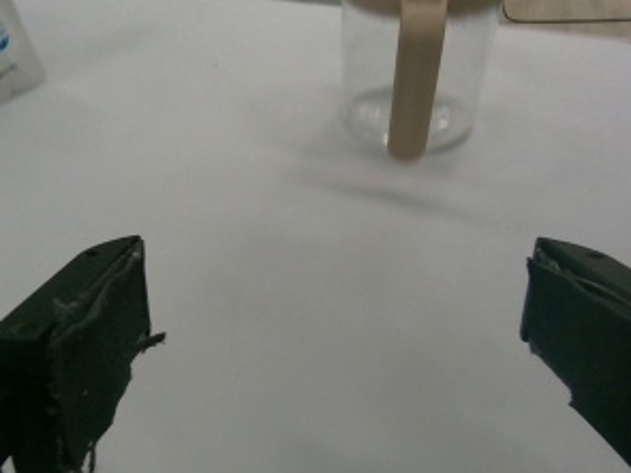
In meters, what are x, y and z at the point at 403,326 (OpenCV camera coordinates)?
(0.035, 0.036, 0.190)

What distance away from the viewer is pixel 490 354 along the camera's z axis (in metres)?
0.180

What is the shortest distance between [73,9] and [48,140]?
0.733ft

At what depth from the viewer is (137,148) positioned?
0.907ft

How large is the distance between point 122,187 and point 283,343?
13.6 centimetres

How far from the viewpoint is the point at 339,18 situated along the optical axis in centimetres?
39.3

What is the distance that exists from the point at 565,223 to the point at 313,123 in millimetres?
150

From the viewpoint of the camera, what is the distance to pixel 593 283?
0.258 ft

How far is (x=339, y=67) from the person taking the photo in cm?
33.4

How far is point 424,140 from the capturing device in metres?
0.232

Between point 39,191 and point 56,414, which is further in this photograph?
point 39,191

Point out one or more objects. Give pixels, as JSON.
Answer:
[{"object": "clear cup", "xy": [409, 63]}]

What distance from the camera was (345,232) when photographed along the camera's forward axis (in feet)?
0.740

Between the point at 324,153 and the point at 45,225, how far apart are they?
0.154 metres

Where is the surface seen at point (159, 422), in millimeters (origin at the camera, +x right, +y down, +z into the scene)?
(-56, 67, 165)

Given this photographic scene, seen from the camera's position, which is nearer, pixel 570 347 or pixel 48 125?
pixel 570 347

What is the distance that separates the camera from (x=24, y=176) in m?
0.262

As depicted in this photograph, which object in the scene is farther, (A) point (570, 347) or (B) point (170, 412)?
(B) point (170, 412)
